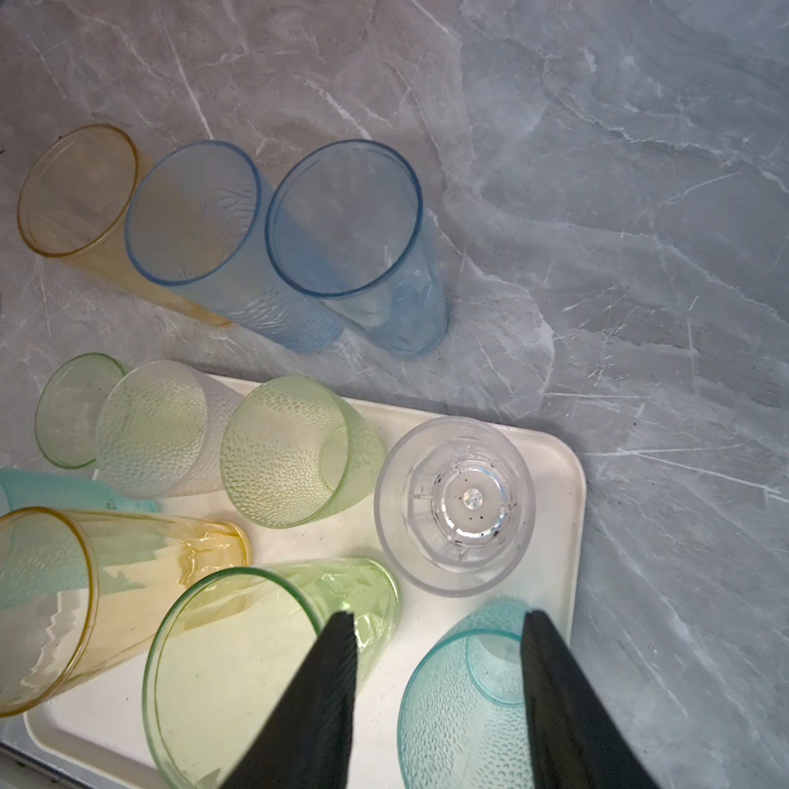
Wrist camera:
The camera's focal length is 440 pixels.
If I want the fingers aimed exactly at the tray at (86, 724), how do I shift them without going forward in inches? Count right and down as positive.
(-10.3, +10.7)
The dimpled teal tumbler at (463, 743) within 10 inches of the fingers' ends? (Y/N)
Y
What is the forward (approach-axis) distance from the jaw tips to the tray in inches?
5.0
